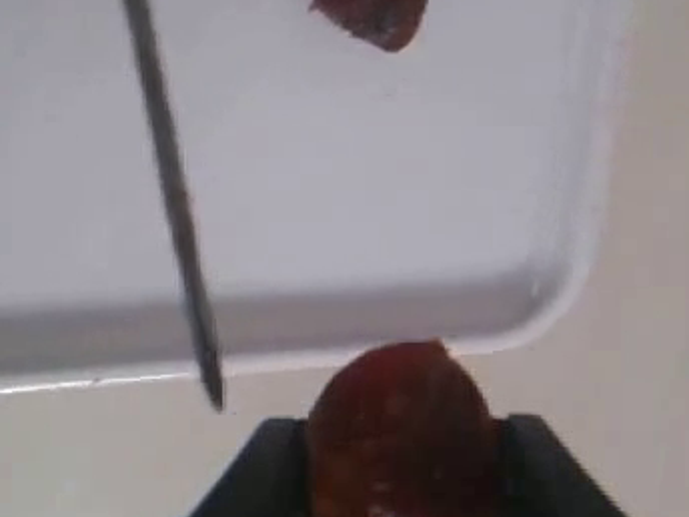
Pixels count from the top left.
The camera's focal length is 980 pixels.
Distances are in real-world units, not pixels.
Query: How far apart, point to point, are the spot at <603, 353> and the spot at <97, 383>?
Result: About 16.2 centimeters.
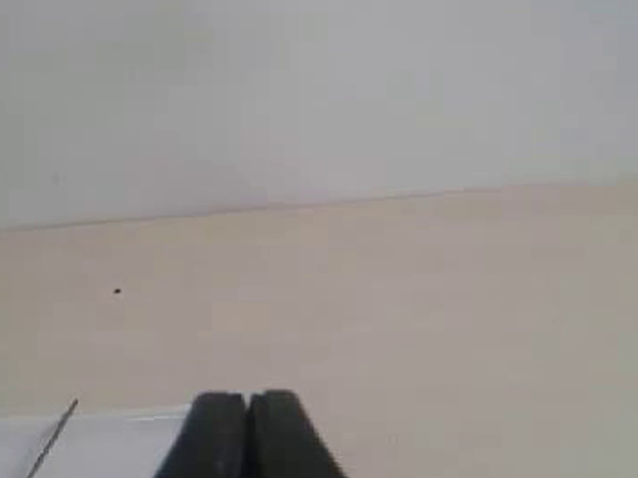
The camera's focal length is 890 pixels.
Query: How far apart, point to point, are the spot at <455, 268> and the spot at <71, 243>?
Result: About 31.4 centimeters.
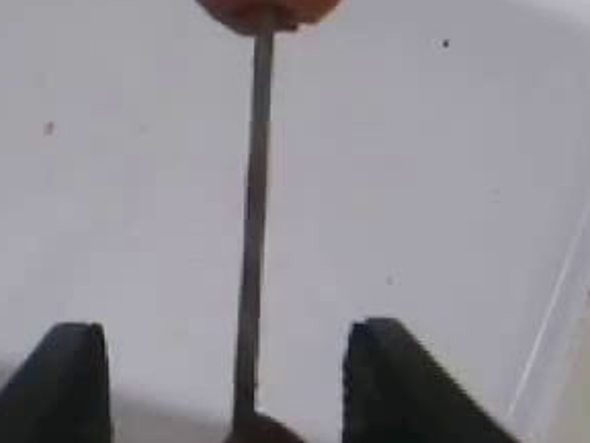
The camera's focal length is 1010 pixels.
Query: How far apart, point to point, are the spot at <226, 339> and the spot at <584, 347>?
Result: About 12.6 centimeters.
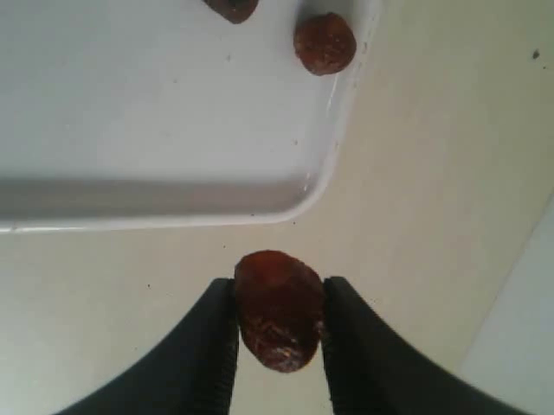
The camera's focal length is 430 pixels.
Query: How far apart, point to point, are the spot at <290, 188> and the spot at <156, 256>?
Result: About 7.7 centimeters.
